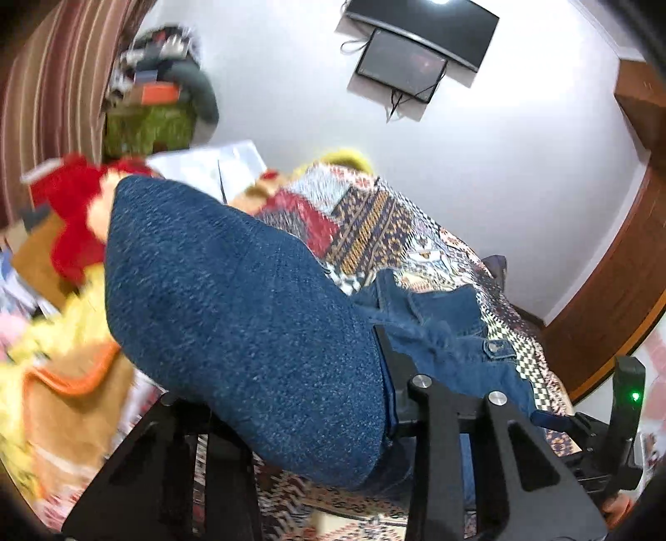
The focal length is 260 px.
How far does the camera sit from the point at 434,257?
2.006 ft

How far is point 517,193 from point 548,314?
4.366 feet

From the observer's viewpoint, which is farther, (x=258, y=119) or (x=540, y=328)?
(x=540, y=328)

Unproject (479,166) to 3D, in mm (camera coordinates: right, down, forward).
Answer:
(854, -595, 1251)

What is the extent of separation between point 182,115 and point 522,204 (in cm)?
217.1

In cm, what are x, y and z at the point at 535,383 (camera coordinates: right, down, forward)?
(40.0, 23.2, 35.1)

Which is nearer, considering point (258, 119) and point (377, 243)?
point (377, 243)

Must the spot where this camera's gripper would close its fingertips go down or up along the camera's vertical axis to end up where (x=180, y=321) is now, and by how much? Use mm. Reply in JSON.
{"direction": "up", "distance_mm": 23}

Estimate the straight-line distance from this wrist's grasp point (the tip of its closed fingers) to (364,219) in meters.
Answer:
0.476

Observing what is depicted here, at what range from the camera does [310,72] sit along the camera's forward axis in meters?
1.092

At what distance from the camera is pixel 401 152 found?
129.6 centimetres

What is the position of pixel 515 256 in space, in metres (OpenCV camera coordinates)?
(1.327, -0.077, 1.530)

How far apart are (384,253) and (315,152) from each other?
1065mm

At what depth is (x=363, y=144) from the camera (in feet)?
4.281

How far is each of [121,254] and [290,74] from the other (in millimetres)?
1515

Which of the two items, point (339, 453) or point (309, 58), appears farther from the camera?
point (309, 58)

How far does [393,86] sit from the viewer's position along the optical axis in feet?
3.396

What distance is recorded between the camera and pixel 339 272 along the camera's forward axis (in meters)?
0.400

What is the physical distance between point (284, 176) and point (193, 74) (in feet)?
3.479

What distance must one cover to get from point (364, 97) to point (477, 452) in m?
1.465

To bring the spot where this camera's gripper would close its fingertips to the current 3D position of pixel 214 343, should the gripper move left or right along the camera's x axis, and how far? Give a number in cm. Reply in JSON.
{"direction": "left", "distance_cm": 2.7}

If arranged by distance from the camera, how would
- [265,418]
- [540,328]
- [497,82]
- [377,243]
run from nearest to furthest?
[265,418]
[377,243]
[497,82]
[540,328]

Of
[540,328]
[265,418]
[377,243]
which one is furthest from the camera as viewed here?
[540,328]

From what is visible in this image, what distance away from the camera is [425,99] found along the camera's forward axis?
104.3 centimetres

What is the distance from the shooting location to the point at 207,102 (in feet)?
3.605

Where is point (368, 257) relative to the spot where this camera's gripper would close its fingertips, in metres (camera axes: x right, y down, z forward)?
(0.067, -0.055, 0.376)

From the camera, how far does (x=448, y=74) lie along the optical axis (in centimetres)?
98.5
